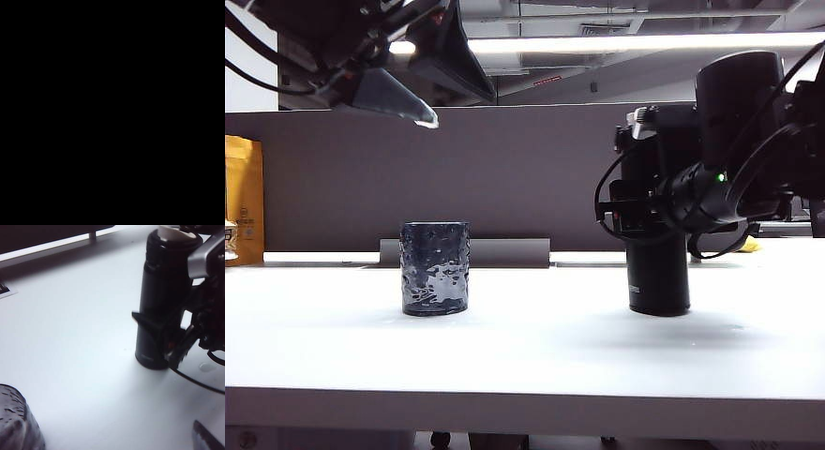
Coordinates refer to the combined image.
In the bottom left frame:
- the black thermos located at (x=161, y=297) lateral offset from jaws: 2 inches to the right.
- fingertip plane to the black thermos located at (x=161, y=297): 7 inches.
- forward distance from the gripper tips along the tool axis to the dimpled cup located at (x=2, y=422): 3 inches.
